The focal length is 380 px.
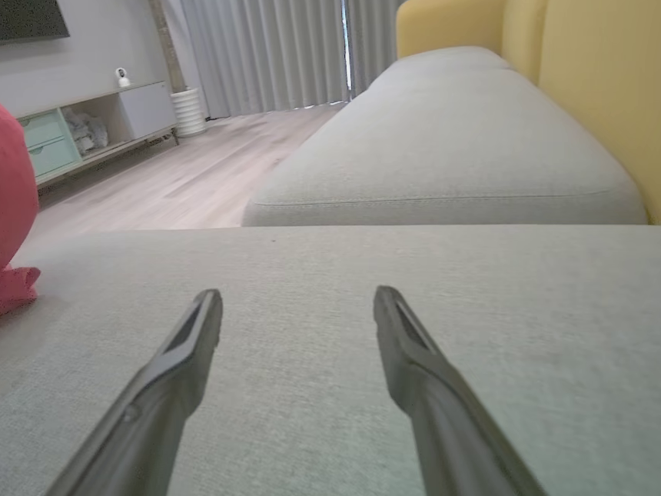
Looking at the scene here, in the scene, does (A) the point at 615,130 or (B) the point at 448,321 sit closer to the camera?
(B) the point at 448,321

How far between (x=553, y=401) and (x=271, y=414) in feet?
0.41

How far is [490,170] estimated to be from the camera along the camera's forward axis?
526 mm

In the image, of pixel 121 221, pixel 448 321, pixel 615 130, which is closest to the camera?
pixel 448 321

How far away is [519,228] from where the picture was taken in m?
0.33

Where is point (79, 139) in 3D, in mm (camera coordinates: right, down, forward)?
(-1661, -724, 2379)

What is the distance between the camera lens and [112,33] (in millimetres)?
2769

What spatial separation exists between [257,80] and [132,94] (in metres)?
1.45

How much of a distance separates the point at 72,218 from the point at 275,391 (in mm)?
2045

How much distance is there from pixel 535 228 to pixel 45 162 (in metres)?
2.46

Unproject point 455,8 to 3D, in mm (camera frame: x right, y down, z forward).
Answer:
(727, -1408, 2356)

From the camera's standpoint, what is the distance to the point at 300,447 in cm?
16.2

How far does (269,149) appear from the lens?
93.84 inches

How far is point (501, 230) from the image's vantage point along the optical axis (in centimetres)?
33.0

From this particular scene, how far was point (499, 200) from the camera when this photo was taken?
1.634 feet

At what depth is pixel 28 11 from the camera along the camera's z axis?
2.10 m

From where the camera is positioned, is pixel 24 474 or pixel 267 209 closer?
pixel 24 474

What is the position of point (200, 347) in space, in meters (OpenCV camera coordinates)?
(-0.030, 0.023, 0.083)

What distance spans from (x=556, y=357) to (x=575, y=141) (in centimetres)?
51.6

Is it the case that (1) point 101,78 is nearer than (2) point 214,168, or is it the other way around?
(2) point 214,168

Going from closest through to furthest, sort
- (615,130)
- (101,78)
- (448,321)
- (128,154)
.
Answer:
(448,321)
(615,130)
(101,78)
(128,154)

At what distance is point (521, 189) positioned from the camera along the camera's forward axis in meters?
0.50

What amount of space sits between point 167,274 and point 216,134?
317.6cm
